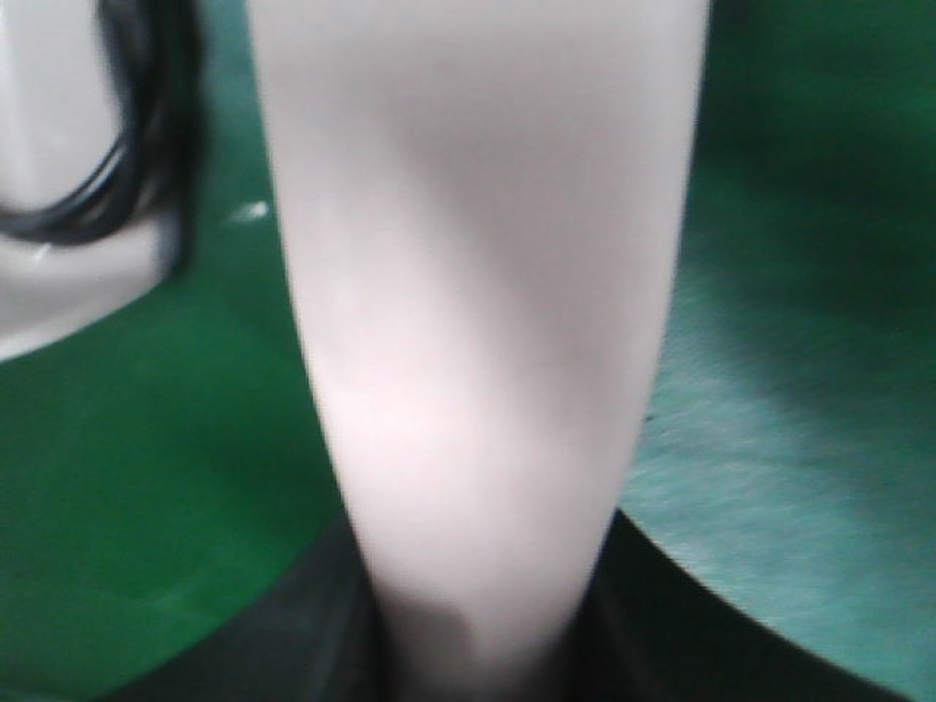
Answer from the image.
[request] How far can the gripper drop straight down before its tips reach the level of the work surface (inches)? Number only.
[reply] 1.1
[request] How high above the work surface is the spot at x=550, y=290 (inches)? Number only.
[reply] 2.2
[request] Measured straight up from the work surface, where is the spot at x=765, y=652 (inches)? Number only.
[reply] 2.9
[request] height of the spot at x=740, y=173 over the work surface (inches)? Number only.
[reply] 0.0
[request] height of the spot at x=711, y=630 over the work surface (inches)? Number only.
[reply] 2.8
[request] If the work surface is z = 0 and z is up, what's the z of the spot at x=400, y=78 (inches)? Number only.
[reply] 2.1
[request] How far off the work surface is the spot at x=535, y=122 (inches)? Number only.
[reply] 2.2
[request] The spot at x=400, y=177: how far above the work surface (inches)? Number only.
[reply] 2.2
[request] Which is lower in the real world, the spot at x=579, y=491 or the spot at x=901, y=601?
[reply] spot at x=901, y=601
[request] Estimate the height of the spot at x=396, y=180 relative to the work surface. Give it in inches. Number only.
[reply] 2.2
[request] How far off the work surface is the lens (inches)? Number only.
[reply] 4.9
